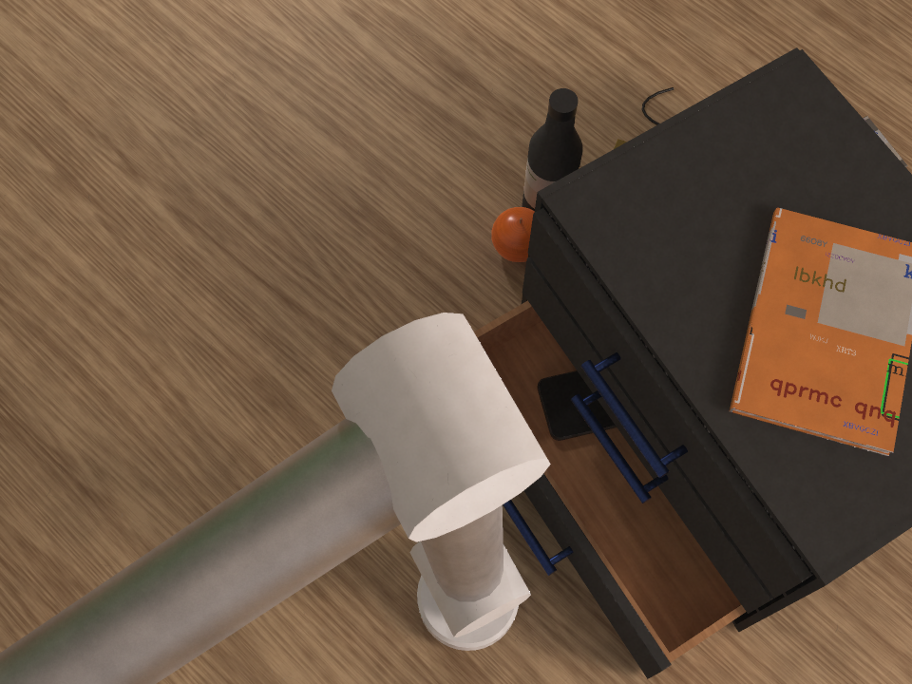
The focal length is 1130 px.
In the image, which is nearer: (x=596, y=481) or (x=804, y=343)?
(x=804, y=343)

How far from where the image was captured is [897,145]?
4.656ft

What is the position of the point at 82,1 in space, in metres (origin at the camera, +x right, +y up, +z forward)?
(-0.494, 0.450, 1.496)

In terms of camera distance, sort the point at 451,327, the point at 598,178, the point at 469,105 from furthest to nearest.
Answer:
the point at 469,105, the point at 598,178, the point at 451,327

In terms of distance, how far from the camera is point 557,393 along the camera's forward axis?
1.28 metres

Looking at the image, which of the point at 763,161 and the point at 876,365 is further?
the point at 763,161

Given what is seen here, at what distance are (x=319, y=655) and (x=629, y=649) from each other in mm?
324

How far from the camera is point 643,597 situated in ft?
3.95

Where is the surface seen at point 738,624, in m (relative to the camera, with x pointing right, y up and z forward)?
(0.297, -0.297, 1.187)

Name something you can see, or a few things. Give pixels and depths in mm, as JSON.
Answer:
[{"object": "bottle", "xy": [553, 146], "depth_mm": 1222}]

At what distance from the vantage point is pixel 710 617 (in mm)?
1195

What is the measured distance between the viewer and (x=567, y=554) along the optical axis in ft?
3.85

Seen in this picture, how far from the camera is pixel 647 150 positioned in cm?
107.0

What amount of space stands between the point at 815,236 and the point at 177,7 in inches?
35.66

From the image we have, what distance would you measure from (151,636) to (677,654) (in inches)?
26.19

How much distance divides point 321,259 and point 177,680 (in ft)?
1.65

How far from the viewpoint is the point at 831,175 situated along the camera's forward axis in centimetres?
106.0

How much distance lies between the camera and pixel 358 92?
1.45 m
